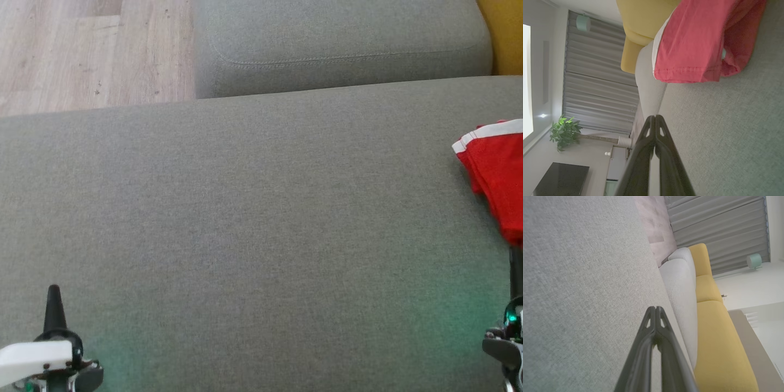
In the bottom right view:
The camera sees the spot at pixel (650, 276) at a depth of 30.5 cm.
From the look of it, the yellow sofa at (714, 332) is 113.0 cm from the camera.
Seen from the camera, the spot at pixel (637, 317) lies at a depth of 20.9 cm.
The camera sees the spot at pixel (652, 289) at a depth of 29.3 cm.
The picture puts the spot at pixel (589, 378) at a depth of 12.0 cm.
